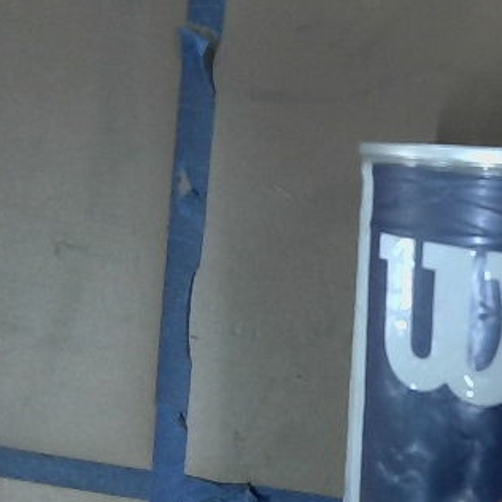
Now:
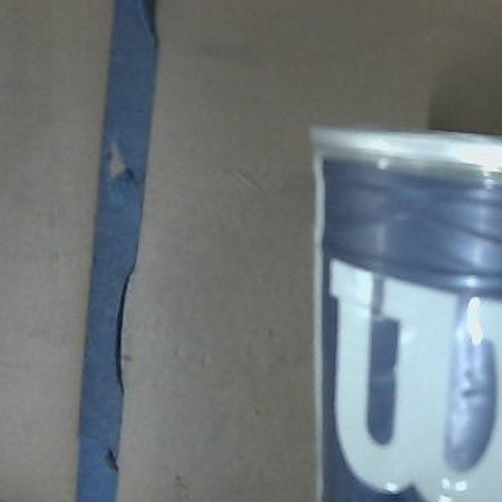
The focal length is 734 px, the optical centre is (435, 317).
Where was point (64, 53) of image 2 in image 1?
[144, 102]
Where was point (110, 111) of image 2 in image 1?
[179, 145]
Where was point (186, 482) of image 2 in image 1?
[242, 436]
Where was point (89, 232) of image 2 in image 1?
[164, 239]
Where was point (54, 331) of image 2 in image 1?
[136, 318]
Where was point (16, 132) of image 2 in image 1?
[107, 164]
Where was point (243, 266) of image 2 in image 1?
[284, 259]
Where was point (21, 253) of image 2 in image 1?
[110, 258]
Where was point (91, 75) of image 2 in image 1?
[164, 118]
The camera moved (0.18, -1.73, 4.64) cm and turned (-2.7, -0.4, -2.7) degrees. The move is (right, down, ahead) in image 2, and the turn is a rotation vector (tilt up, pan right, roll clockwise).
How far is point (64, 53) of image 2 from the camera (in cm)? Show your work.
In image 1: (144, 102)
Lens distortion: small
Corrected for the turn = (144, 102) rotated by (2.7, 0.4, 2.7) degrees = (157, 51)
Parallax in x = 157 - 64 = 93 px
Pixels from centre = 157 - 435 = -278 px
Depth = (focal length * move right - pixels from centre * move ahead) / parallax = (734 * 0.18 - (-278) * 4.64) / 93 = (132.12 - (-1289.92)) / 93 = 1422.04 / 93 = 15.3 cm
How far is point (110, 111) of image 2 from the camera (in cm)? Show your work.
In image 1: (179, 145)
Lens distortion: small
Corrected for the turn = (179, 145) rotated by (2.7, 0.4, 2.7) degrees = (191, 97)
Parallax in x = 191 - 110 = 81 px
Pixels from centre = 191 - 435 = -244 px
Depth = (focal length * move right - pixels from centre * move ahead) / parallax = (734 * 0.18 - (-244) * 4.64) / 81 = (132.12 - (-1132.16)) / 81 = 1264.28 / 81 = 15.6 cm
